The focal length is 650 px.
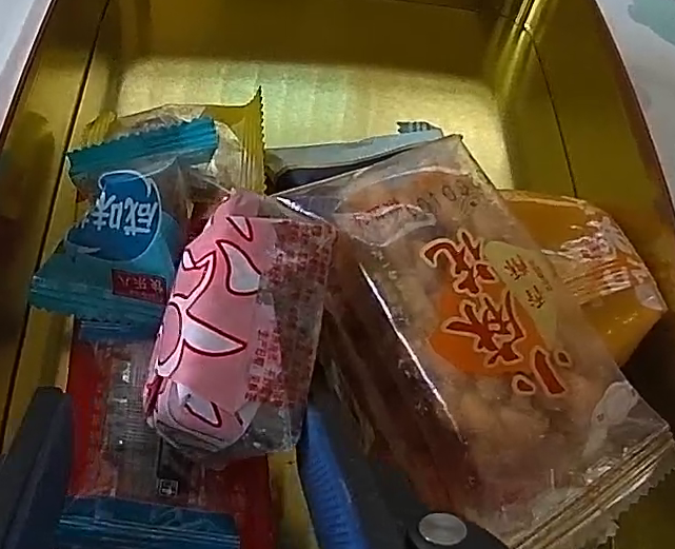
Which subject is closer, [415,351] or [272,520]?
[415,351]

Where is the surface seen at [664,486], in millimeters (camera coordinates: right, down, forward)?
(87, 54, 147)

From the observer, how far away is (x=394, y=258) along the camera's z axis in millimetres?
133

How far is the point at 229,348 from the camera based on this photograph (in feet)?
0.361

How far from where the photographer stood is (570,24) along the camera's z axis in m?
0.214

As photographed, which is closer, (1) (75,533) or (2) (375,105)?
(1) (75,533)

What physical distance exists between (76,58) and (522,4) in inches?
6.88

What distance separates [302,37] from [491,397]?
16.4 centimetres

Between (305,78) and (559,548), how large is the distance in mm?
174

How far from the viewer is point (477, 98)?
0.778 feet

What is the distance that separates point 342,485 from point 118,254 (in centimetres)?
8.4

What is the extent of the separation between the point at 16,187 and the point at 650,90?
0.253 m

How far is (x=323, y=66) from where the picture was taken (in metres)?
0.231

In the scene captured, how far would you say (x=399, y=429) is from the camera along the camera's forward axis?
0.425 feet

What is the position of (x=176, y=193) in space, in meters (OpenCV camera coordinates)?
(-0.039, -0.020, 0.154)

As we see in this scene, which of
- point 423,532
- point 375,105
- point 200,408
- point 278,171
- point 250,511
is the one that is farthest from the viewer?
point 375,105

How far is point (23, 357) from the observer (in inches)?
6.32

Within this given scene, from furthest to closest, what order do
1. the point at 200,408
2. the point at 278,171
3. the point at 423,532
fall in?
the point at 278,171, the point at 200,408, the point at 423,532

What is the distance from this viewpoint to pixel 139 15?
0.226 m

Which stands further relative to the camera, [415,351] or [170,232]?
[170,232]

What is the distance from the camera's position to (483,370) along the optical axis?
126mm

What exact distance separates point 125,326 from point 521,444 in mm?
92

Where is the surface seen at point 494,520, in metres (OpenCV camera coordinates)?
(0.032, 0.047, 0.119)
